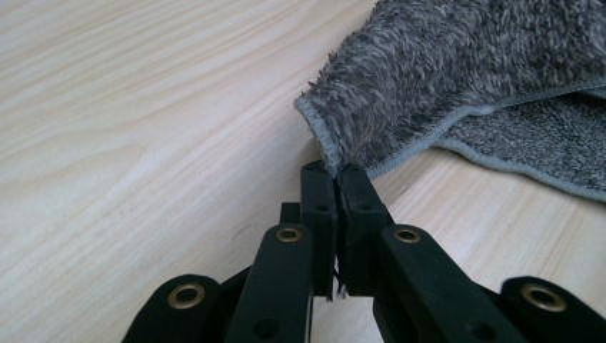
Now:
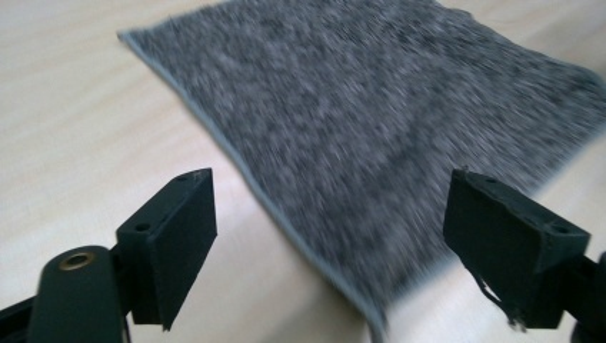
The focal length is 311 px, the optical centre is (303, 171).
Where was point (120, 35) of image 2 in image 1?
out of view
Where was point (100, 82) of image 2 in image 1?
out of view
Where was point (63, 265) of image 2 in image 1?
on the gripper
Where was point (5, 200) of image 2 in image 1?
out of view
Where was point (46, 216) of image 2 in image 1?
out of view
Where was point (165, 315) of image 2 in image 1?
on the gripper
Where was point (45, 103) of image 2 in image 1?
out of view
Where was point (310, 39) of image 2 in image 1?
out of view
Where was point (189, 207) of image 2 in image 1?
on the gripper
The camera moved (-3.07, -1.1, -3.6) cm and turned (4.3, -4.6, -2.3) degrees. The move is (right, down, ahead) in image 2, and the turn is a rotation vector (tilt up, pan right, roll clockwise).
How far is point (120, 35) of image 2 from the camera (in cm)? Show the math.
In image 1: out of view, so can't triangulate
Estimated depth ≈ 24.0 cm
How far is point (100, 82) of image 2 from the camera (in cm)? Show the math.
In image 1: out of view, so can't triangulate
Estimated depth ≈ 21.3 cm
